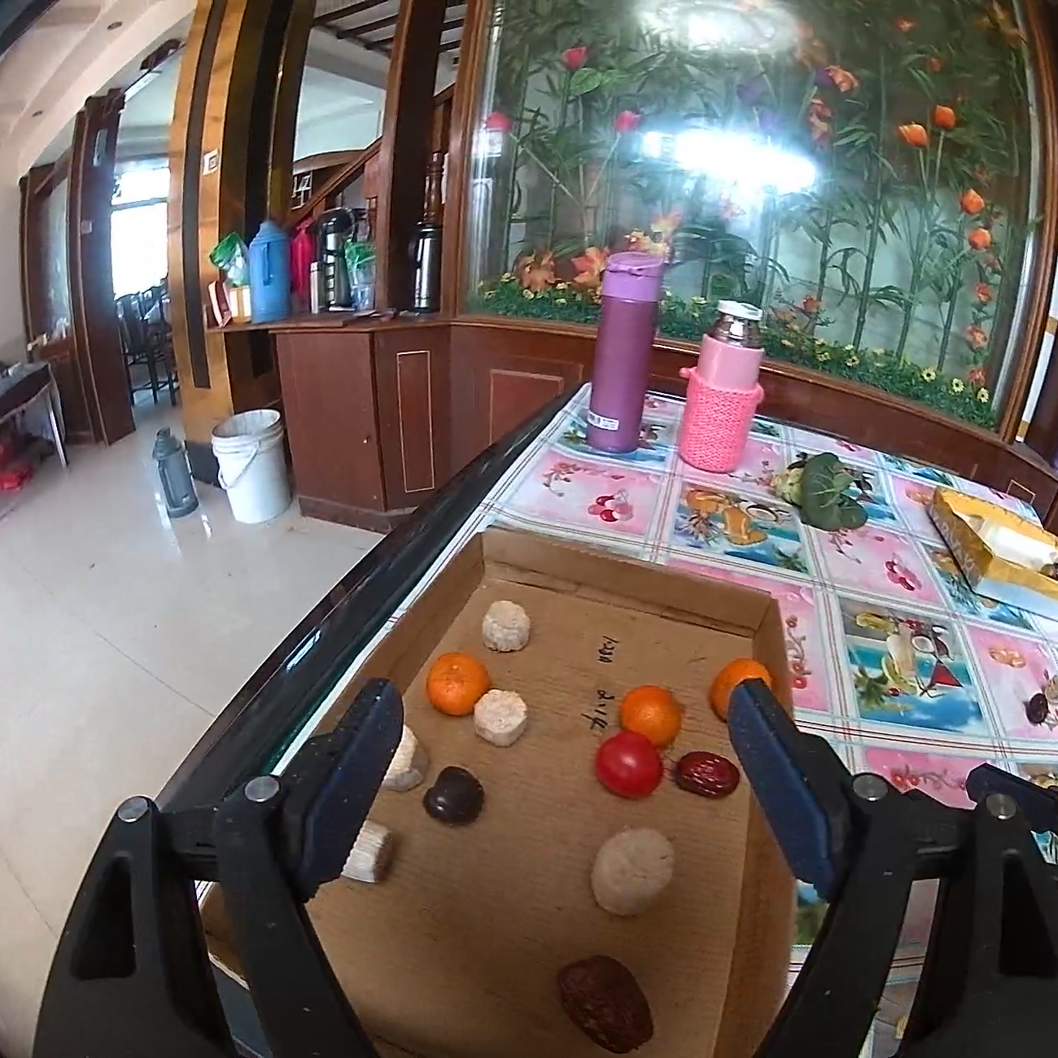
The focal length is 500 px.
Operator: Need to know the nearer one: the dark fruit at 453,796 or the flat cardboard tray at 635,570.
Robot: The dark fruit
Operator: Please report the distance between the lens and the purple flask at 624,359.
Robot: ~0.500 m
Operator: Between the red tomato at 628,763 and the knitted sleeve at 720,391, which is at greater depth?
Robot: The knitted sleeve
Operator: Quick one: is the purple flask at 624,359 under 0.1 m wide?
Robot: Yes
